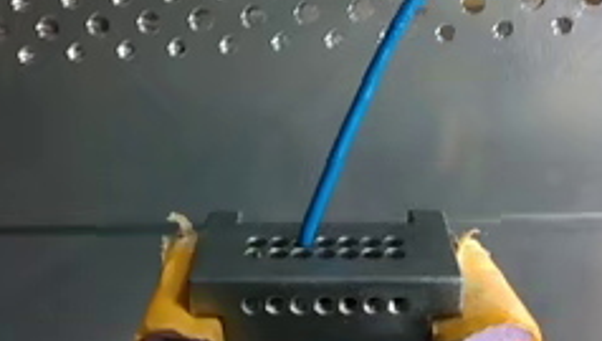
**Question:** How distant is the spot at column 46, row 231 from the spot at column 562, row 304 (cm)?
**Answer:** It comes to 20.2 cm.

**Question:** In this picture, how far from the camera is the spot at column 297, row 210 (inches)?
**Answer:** About 11.4 in.

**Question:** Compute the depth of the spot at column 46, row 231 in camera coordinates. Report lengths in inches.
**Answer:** The camera is 12.1 in from the spot at column 46, row 231.

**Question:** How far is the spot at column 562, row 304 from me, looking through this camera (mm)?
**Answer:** Roughly 281 mm.

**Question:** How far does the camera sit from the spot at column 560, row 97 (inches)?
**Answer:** Roughly 10.6 in from the viewpoint.

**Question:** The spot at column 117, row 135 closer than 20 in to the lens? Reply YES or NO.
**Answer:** YES

